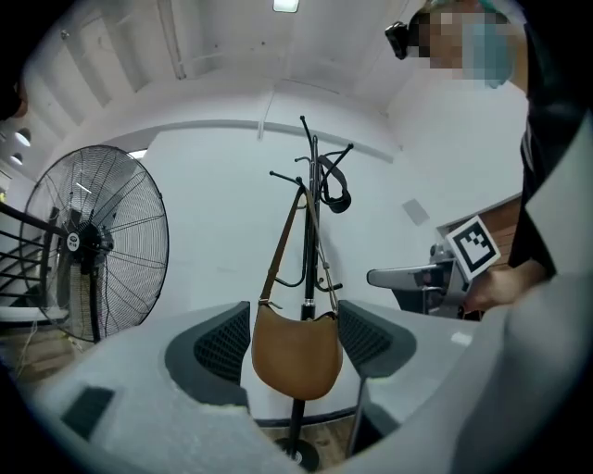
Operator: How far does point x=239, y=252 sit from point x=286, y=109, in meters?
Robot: That's roughly 1.30 m.
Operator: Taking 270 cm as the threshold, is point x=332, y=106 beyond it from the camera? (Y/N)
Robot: N.
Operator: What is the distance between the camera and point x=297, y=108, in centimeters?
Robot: Its depth is about 105 cm.
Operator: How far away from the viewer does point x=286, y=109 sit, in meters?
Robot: The depth is 1.02 m.
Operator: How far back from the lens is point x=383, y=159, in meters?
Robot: It's about 1.15 m away.
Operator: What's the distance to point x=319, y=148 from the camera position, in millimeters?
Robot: Maybe 1010 mm.
